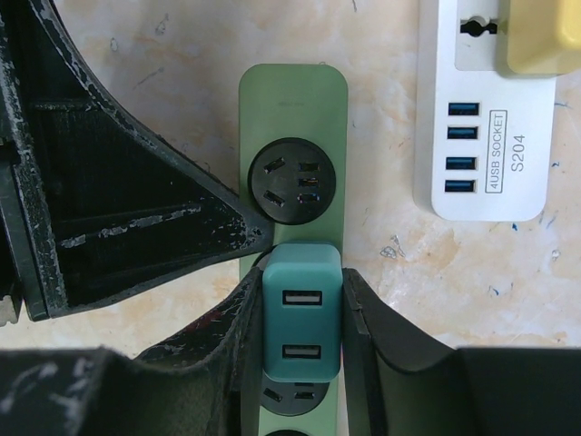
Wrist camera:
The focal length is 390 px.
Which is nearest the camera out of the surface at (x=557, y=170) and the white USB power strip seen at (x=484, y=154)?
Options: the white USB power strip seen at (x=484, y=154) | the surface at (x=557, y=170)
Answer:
the white USB power strip seen at (x=484, y=154)
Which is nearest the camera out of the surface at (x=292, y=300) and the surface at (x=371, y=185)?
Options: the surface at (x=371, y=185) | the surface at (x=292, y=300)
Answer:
the surface at (x=292, y=300)
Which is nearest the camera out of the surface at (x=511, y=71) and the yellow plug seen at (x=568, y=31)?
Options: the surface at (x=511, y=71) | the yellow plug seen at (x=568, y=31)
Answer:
the yellow plug seen at (x=568, y=31)
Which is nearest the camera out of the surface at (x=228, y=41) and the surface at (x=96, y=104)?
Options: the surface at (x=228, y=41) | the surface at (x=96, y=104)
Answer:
the surface at (x=96, y=104)
